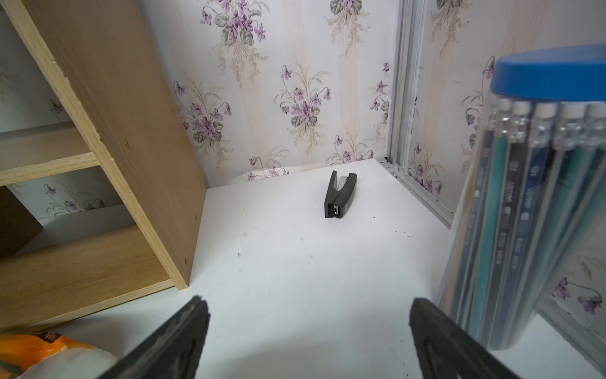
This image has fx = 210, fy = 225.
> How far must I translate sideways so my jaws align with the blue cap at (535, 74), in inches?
4 in right
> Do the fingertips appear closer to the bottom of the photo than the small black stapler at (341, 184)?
yes
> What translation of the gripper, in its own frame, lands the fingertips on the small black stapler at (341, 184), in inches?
3 in right, 3 in down and 11 in forward
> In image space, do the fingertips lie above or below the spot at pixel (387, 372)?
above
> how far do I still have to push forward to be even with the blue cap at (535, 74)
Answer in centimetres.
5 cm
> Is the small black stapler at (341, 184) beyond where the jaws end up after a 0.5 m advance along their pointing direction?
no
